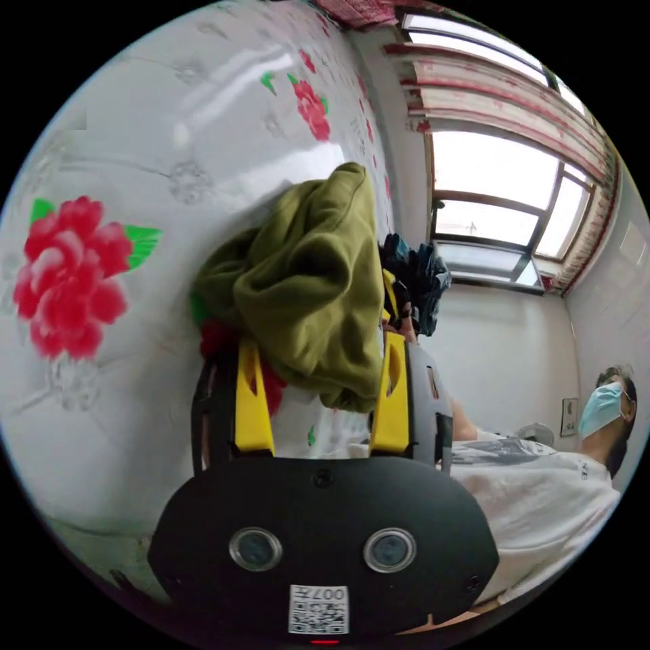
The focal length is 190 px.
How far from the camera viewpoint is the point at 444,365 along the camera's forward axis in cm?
192.8

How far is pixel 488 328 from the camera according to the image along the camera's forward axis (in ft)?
6.046

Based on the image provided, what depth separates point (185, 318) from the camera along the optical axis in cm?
11.2

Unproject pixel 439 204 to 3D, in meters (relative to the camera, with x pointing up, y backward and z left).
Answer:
(1.457, -1.682, -1.283)

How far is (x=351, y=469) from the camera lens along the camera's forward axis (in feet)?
0.158

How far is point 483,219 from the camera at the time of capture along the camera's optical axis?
63.32 inches

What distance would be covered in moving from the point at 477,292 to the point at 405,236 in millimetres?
1219

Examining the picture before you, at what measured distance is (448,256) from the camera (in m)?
2.220

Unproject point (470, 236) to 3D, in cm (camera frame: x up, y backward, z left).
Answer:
(123.0, -189.1, -186.2)

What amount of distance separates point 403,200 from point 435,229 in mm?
704

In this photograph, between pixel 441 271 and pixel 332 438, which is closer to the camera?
pixel 332 438

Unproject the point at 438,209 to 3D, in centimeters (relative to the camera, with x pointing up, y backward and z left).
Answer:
(145.6, -178.5, -133.1)

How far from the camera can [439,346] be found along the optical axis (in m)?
2.034

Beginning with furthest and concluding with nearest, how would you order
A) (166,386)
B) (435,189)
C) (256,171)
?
(435,189)
(256,171)
(166,386)

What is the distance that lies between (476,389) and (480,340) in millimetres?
595

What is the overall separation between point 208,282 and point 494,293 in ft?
9.696

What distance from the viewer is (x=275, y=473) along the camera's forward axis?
1.82 inches

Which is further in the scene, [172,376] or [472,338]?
[472,338]

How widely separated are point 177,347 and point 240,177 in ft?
0.529

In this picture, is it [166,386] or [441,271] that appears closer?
[166,386]

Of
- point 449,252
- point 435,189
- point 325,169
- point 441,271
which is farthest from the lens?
point 449,252

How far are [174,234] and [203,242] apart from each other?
0.084 ft

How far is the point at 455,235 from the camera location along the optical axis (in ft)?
6.499
